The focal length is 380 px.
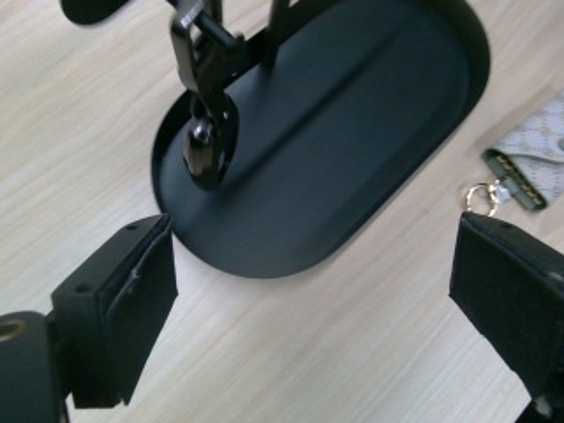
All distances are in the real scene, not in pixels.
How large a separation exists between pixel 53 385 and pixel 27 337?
0.014m

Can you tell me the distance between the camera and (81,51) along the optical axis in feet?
0.955

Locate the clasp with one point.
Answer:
[205,97]

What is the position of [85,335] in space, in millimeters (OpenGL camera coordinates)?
(-33, -21, -64)

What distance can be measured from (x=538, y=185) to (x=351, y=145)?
0.146 meters

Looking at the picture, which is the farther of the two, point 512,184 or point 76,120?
point 512,184

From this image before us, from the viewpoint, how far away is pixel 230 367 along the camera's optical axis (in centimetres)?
26.1

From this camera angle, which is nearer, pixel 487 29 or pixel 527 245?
pixel 527 245

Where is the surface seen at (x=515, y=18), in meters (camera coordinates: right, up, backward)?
(0.213, 0.176, -0.349)

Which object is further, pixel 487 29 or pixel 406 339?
pixel 487 29

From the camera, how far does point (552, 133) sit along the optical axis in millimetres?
300

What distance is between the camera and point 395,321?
28.1 centimetres

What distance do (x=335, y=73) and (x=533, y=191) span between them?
0.182 metres

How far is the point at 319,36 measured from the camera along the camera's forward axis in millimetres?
316

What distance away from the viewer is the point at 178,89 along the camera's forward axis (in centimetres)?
29.5

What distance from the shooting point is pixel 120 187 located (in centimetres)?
27.5

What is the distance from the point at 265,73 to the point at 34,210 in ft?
0.650

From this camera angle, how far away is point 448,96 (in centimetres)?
32.2
